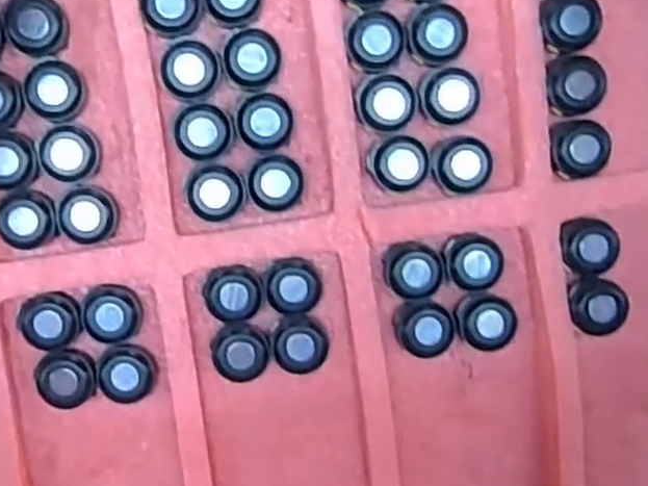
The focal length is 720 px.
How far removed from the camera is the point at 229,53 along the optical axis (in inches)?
13.60

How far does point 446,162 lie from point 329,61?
0.250 feet

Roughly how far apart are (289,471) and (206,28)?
0.765 feet

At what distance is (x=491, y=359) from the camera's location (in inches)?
15.15

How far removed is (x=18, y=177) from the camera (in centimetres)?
34.1

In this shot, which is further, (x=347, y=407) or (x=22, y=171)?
(x=347, y=407)

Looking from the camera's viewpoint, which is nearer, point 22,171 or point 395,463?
point 22,171

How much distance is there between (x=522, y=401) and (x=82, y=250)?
242 millimetres

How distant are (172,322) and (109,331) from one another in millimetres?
31

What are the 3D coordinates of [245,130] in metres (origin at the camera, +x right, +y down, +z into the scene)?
(-0.039, -0.055, 0.351)

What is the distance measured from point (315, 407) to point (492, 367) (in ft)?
0.31

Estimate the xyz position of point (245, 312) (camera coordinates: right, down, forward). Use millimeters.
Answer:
(-40, 35, 359)

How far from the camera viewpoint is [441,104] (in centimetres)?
35.9

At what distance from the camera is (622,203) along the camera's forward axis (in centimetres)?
38.2

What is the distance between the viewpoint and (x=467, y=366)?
38.6cm

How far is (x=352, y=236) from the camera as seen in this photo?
1.190 feet

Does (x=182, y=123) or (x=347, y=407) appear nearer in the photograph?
(x=182, y=123)

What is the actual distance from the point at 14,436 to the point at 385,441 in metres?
0.19

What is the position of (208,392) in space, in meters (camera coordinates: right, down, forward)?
(-0.061, 0.078, 0.371)

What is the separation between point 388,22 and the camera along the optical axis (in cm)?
35.3

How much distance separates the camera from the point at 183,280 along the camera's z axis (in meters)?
0.36
